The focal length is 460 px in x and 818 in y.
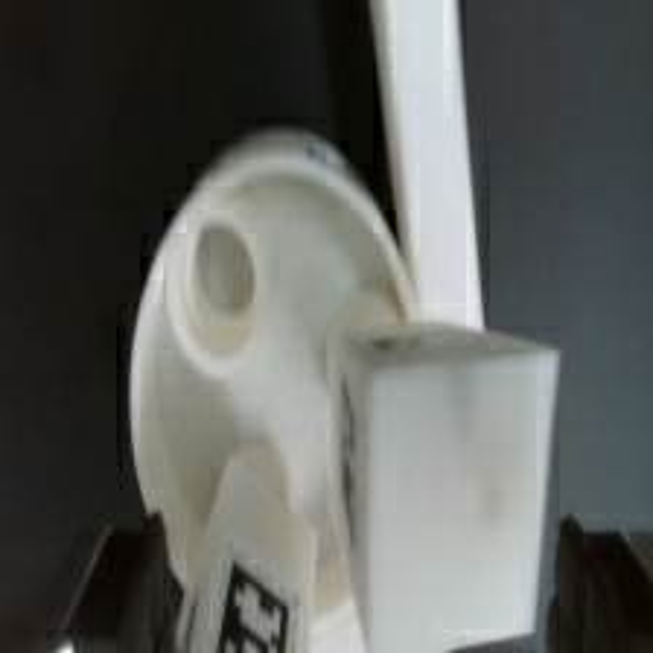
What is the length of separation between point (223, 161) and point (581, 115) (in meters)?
0.134

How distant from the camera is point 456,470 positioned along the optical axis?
87 millimetres

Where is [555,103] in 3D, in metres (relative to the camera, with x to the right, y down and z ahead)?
(0.084, -0.046, 0.173)

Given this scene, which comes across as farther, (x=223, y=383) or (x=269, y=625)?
(x=223, y=383)

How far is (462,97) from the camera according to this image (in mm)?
141

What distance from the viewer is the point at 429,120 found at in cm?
14.1

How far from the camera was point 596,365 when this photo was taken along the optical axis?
195 millimetres

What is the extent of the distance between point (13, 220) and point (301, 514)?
0.124 m

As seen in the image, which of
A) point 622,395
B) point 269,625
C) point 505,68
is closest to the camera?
point 269,625

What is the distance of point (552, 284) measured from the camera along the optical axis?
187mm

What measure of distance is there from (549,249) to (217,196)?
5.08 inches

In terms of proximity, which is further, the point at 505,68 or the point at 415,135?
the point at 505,68

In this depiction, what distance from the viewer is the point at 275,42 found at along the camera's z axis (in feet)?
0.535

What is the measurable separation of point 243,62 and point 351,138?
4.1 cm

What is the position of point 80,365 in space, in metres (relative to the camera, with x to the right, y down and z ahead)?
(-0.098, 0.010, 0.181)

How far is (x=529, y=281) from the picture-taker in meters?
0.186

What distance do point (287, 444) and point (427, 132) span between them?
0.085 metres

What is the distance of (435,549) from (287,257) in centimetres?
9.2

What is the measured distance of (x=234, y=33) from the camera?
0.530 feet

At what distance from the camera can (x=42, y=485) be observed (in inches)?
7.44

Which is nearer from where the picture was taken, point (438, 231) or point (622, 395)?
point (438, 231)

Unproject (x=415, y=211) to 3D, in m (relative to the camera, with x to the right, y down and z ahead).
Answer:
(0.027, -0.020, 0.147)

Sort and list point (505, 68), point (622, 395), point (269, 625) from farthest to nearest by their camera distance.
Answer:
point (622, 395), point (505, 68), point (269, 625)
